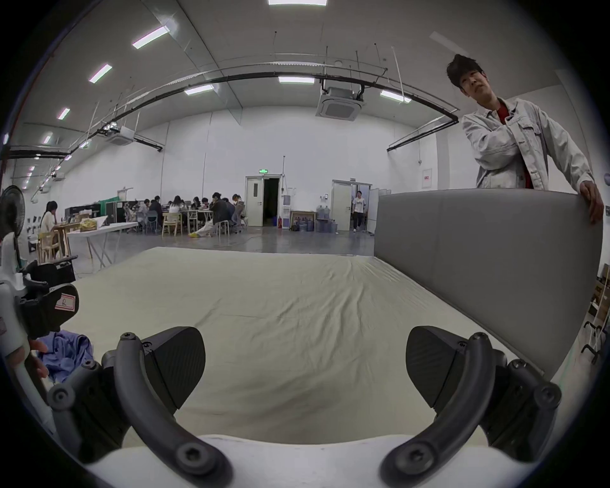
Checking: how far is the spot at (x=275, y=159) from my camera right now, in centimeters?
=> The camera is 675.9cm from the spot at (x=275, y=159).
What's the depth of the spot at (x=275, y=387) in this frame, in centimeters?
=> 29.6cm or so.
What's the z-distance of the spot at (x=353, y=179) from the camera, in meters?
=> I'd estimate 7.113m.
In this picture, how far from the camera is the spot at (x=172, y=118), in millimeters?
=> Close to 5633mm.
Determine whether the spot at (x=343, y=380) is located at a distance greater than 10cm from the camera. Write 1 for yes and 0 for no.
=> 1
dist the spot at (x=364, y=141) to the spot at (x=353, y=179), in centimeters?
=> Best guess: 191.6cm.
